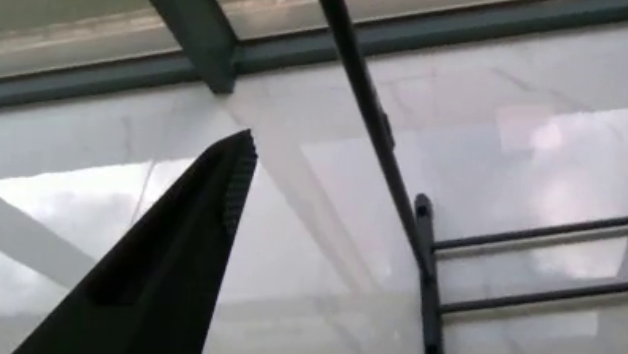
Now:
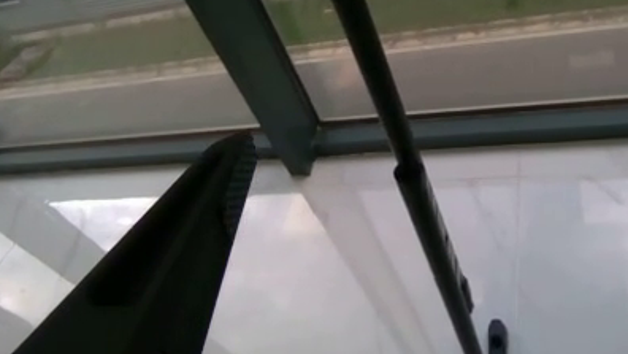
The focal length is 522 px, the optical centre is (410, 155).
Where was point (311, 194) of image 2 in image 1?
[236, 111]
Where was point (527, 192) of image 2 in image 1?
[442, 89]
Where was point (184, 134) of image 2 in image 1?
[98, 64]
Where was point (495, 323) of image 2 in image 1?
[421, 196]
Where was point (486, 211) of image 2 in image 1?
[406, 108]
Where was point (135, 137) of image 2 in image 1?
[44, 71]
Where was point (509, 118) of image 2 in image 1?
[422, 24]
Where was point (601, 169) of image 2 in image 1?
[507, 62]
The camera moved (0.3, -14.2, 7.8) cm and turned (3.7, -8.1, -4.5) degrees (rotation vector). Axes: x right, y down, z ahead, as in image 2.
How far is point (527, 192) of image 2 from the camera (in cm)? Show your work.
Match in image 1: (442, 89)
Lens distortion: small
Corrected for the turn = (442, 89) rotated by (-3.7, 8.1, 4.5) degrees = (521, 128)
Disparity in y = 128 - 192 = -64 px
Pixels from centre = 128 - 155 = -27 px
Depth = (focal length * move down - pixels from centre * move ahead) / disparity = (522 * (-14.2) - (-27) * 7.8) / (-64) = (-7412.4 - (-210.6)) / (-64) = -7201.8 / (-64) = 112.5 cm
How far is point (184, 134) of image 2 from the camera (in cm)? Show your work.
Match in image 1: (98, 64)
Lens distortion: small
Corrected for the turn = (98, 64) rotated by (-3.7, 8.1, 4.5) degrees = (199, 84)
Disparity in y = 84 - 134 = -50 px
Pixels from centre = 84 - 155 = -71 px
Depth = (focal length * move down - pixels from centre * move ahead) / disparity = (522 * (-14.2) - (-71) * 7.8) / (-50) = (-7412.4 - (-553.8)) / (-50) = -6858.6 / (-50) = 137.2 cm
